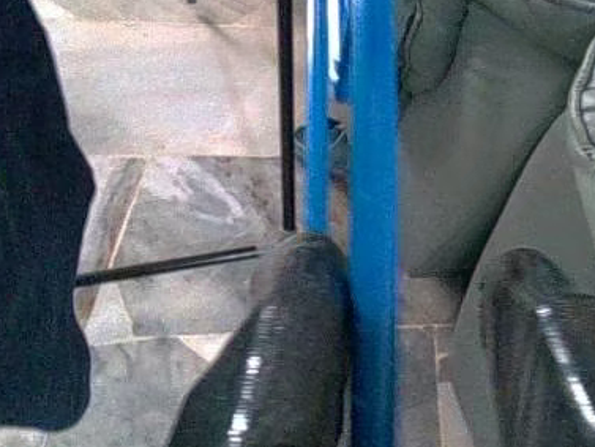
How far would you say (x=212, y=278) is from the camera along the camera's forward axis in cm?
90.5

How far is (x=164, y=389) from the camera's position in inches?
32.33

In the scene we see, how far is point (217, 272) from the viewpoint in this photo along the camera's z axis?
0.912 m

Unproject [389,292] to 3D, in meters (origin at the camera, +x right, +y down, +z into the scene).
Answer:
(0.013, 0.010, 0.091)

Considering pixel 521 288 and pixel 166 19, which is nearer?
pixel 521 288

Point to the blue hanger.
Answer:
(371, 180)

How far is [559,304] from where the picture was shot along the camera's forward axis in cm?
7.5

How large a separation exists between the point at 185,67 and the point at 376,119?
1.032 meters

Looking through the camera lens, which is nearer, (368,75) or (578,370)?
(578,370)

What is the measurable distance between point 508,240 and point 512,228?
0.015 metres

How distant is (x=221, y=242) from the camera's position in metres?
0.928

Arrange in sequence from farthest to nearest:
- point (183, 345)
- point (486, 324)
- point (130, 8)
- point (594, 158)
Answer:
point (130, 8), point (183, 345), point (594, 158), point (486, 324)

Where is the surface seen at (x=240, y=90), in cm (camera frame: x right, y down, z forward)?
(-9.1, -21.8, 108.2)

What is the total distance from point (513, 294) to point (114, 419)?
78.8cm

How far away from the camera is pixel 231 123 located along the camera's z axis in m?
1.042

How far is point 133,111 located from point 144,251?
0.249 meters

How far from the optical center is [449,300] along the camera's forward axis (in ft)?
2.961

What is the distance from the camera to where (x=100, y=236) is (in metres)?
0.912
